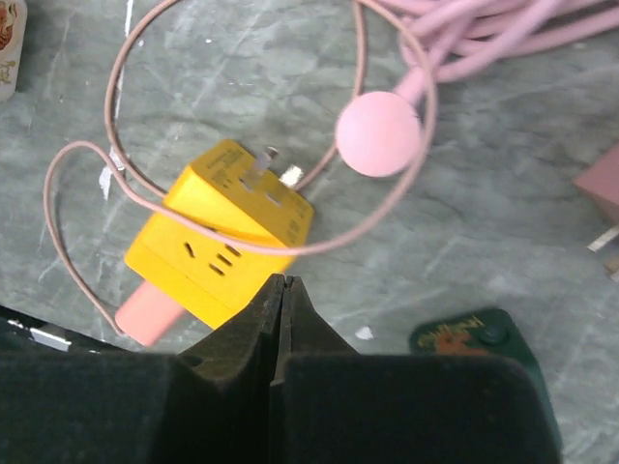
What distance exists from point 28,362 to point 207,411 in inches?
0.74

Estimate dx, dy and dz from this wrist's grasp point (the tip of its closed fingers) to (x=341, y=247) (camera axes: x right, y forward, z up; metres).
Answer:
(0.027, 0.088, 0.009)

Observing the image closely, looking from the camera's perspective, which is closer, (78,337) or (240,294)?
(240,294)

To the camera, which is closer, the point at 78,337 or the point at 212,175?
the point at 212,175

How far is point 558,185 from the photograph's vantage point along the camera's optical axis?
8.32 inches

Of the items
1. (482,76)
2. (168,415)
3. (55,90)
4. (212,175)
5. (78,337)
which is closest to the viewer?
(168,415)

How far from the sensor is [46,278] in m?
0.271

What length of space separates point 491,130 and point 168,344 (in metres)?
0.232

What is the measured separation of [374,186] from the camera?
223 millimetres

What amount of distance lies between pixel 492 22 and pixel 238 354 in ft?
0.570

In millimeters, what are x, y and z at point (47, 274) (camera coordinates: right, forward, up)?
(-172, 270, -28)

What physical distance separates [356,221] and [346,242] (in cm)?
1.3

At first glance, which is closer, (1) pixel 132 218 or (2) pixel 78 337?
(1) pixel 132 218

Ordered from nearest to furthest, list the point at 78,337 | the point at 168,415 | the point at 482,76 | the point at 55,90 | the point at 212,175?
the point at 168,415, the point at 212,175, the point at 482,76, the point at 55,90, the point at 78,337

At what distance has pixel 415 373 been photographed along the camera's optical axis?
0.033 metres

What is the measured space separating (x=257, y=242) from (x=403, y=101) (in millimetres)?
85

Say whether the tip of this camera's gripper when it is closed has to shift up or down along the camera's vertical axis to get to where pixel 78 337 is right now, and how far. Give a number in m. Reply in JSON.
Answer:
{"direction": "down", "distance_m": 0.055}

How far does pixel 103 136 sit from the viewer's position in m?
0.233

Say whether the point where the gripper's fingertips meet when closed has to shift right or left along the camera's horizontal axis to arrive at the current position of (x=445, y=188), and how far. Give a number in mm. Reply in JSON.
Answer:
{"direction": "right", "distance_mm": 79}

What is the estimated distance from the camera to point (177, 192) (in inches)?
6.63

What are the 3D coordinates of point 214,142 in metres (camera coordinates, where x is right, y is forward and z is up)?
(-0.052, 0.226, 0.048)

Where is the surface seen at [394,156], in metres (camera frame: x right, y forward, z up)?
(0.036, 0.181, 0.033)

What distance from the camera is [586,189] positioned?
0.196m

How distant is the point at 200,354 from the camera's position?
0.077 m

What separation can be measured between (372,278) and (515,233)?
7.9cm

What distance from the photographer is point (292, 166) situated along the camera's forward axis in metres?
0.225

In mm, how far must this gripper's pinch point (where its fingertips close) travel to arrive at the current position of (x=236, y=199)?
44
